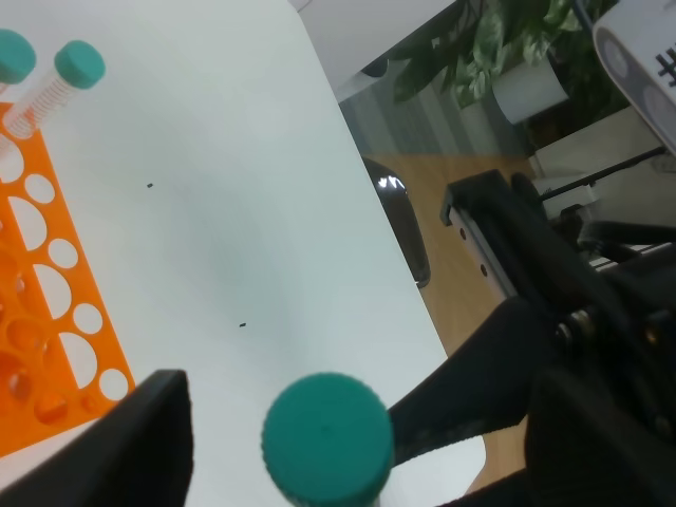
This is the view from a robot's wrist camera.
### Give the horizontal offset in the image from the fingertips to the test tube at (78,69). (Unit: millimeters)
left: 127 millimeters

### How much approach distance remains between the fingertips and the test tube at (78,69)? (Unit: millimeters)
213 millimeters

